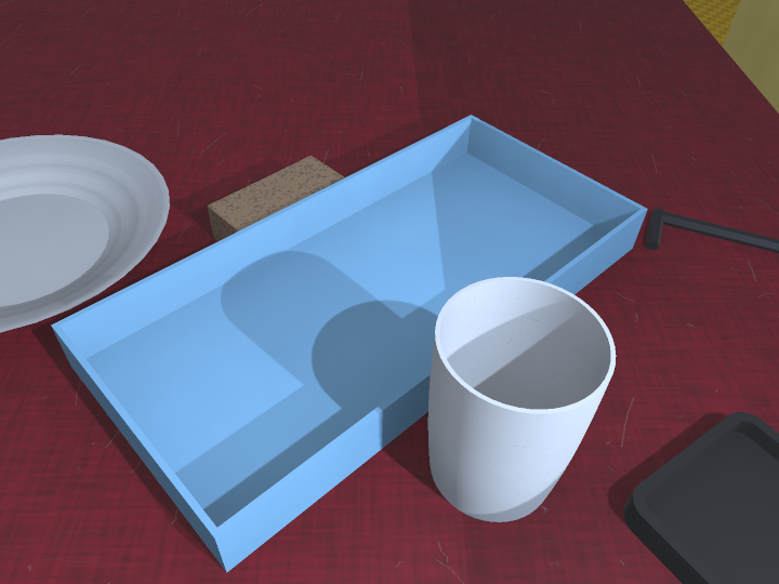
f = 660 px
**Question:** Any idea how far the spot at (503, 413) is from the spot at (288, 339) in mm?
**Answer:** ~139 mm

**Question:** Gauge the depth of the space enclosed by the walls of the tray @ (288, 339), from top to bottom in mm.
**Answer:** ~25 mm

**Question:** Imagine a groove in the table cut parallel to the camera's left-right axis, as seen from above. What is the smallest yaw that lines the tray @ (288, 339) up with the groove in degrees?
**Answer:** ~43°

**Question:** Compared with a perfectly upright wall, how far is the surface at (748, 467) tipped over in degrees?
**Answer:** ~90°

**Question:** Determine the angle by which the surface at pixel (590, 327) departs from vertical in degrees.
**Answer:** ~0°

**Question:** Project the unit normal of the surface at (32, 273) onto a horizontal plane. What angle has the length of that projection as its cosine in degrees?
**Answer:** ~90°

